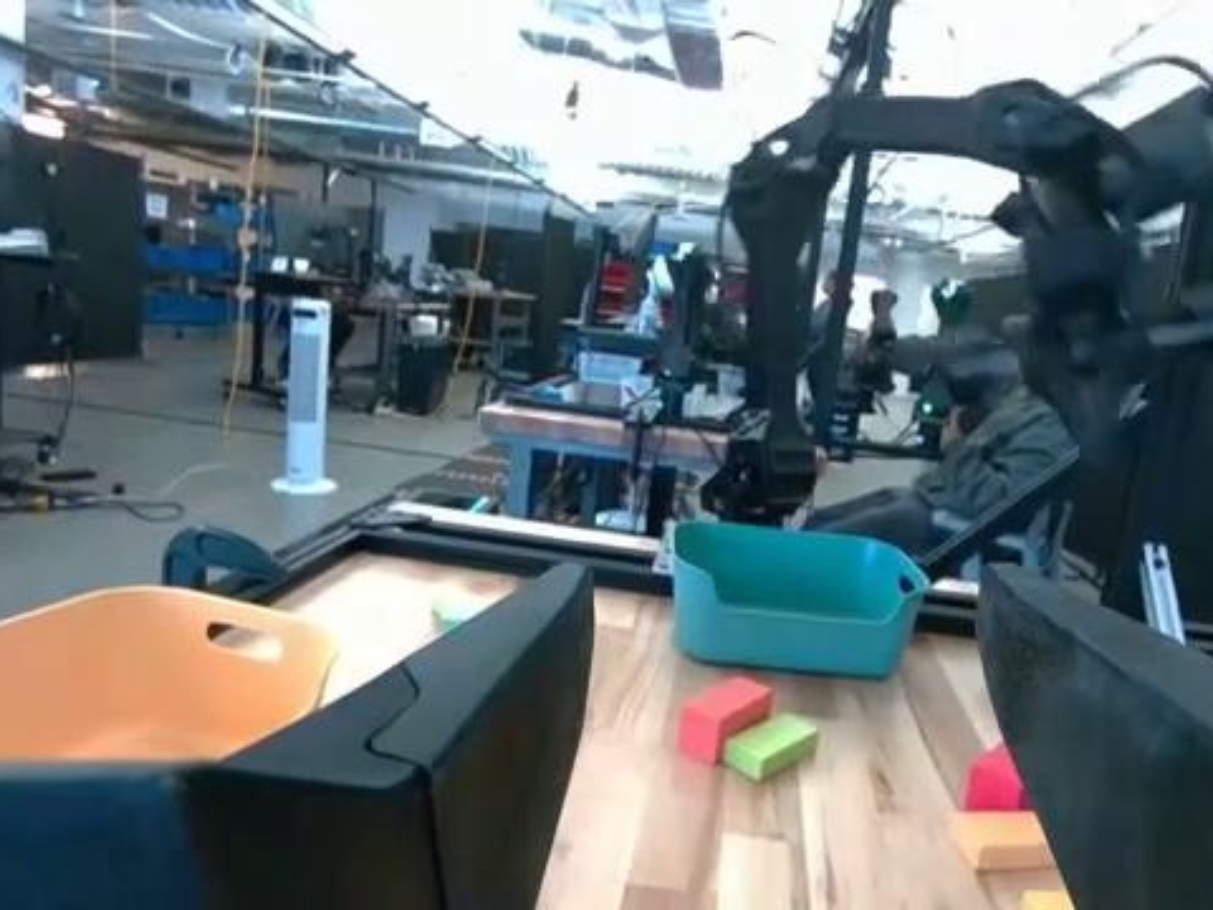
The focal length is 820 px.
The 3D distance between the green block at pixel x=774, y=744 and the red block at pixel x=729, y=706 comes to 1.4in.
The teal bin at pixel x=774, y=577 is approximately 7.3in in width.
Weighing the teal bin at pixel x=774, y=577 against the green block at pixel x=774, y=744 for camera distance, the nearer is the green block.
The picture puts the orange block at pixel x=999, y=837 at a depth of 17.0in.
